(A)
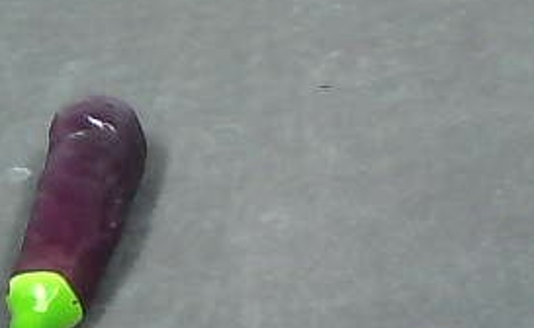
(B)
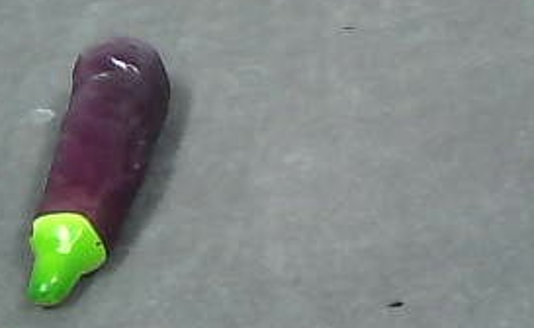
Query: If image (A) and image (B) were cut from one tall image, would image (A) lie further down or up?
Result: up
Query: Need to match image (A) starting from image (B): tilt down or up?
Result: up
